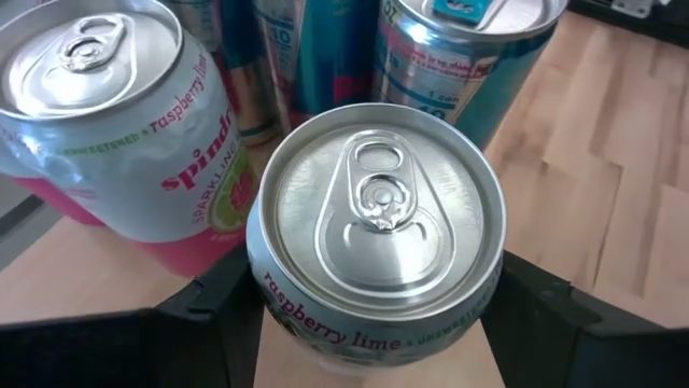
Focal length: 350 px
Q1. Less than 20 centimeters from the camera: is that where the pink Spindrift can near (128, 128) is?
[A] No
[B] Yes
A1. [B]

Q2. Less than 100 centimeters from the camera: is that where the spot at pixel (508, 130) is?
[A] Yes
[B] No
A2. [A]

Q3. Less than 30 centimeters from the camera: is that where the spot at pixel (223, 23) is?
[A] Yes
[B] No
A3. [A]

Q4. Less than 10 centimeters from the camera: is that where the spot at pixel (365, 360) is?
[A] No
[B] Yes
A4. [B]

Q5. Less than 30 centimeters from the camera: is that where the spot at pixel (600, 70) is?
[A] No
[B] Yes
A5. [A]

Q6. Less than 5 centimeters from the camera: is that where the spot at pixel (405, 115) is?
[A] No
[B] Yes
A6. [A]

